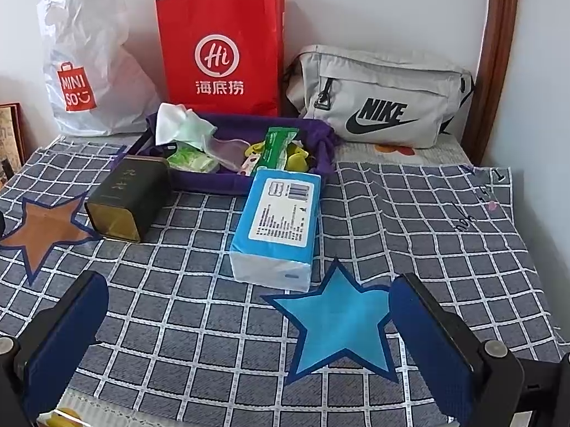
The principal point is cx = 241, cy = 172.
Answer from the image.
Roughly where is the blue tissue pack relative to the camera, in centimetres? Use x right, y down, z forward for the axes and give x, y, z. (2.3, 7.6, 35.5)
